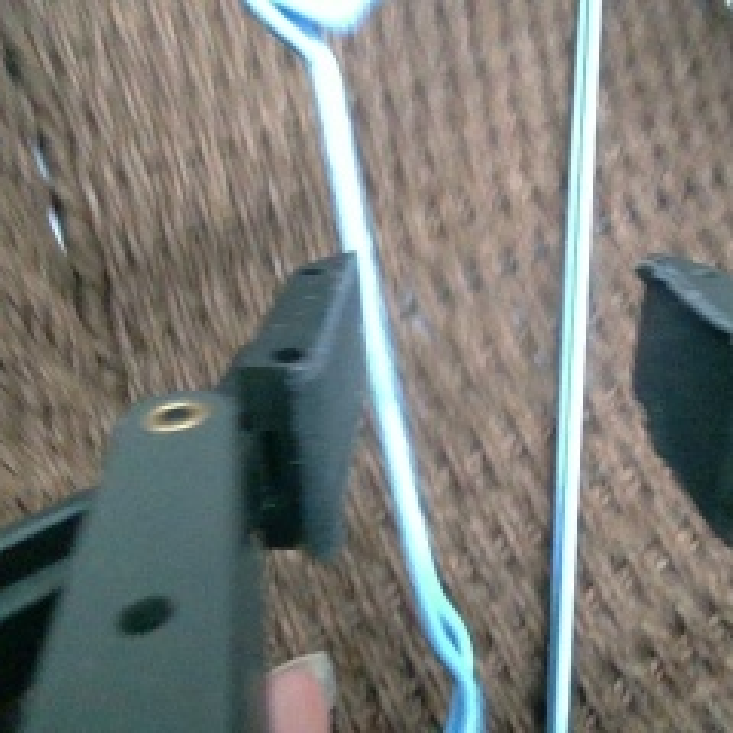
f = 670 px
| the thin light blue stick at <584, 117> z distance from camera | 233 mm |
